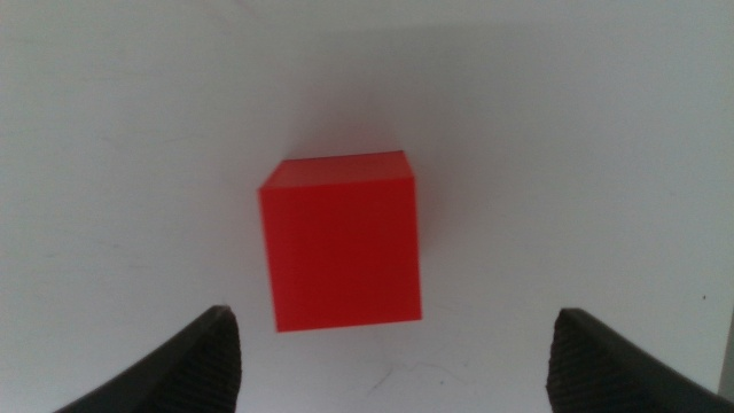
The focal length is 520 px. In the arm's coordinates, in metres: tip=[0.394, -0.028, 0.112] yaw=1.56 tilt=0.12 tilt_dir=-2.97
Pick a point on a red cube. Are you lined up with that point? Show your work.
Red cube: pixel (341, 242)
Going straight down, the gripper lands at: (391, 271)
Error right in the image: about -0.016 m
Error up in the image: about 0.010 m
Image right, in the arm's axes = (cos(yaw), sin(yaw)) = (cos(1.56), sin(1.56)) = (0.011, 1.000)
Image up, in the arm's axes = (-sin(yaw), cos(yaw)) = (-1.000, 0.011)
Move = error right * image right + error up * image up = -0.016 * (0.011, 1.000) + 0.010 * (-1.000, 0.011) = (-0.010, -0.016) m
Target = tip + move = (0.394, -0.028) + (-0.010, -0.016) = (0.384, -0.044) m
Distance to move = sqrt((-0.010)^2 + (-0.016)^2) = 0.019 m
Lined up (within 0.02 m)? 0.019 < 0.02, so yes
